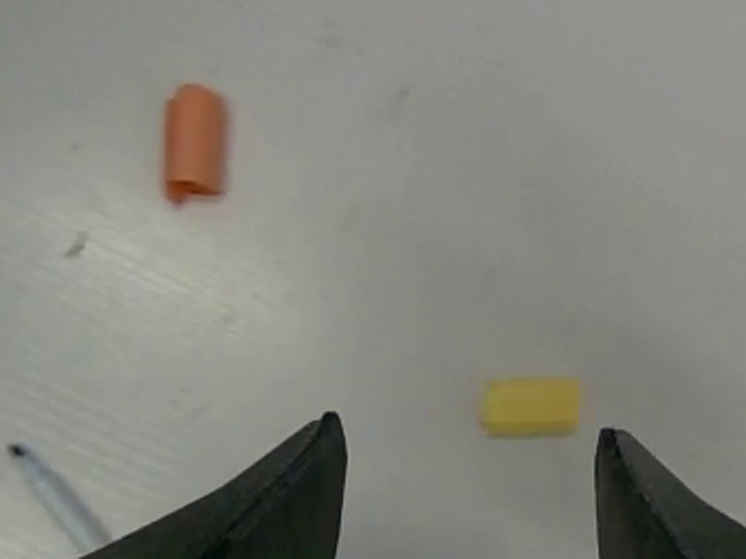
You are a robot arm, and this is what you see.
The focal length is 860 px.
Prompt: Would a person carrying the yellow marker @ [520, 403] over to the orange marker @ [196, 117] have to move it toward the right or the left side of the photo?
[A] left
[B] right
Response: A

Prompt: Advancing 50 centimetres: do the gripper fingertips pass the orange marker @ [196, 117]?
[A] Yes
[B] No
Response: A

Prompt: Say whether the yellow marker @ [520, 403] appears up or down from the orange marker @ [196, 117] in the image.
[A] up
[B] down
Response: B

